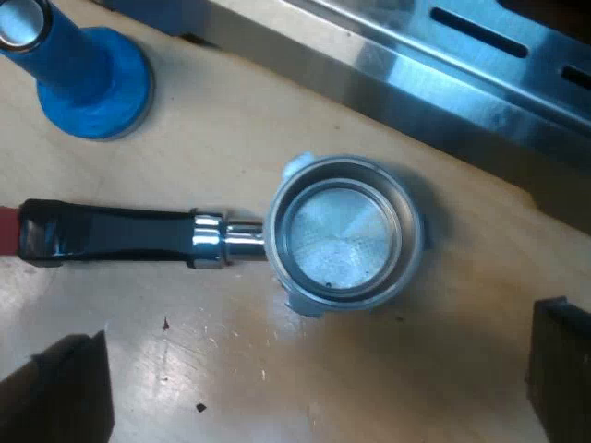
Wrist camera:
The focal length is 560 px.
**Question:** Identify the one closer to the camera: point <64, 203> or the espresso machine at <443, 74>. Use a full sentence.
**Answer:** Of point <64, 203> and the espresso machine at <443, 74>, the shallower in depth is the espresso machine at <443, 74>.

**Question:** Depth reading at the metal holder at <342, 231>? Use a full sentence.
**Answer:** The metal holder at <342, 231> lies at roughly 227 mm from the camera.

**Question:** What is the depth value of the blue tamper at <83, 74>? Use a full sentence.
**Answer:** In this image, the depth of the blue tamper at <83, 74> is roughly 224 mm.

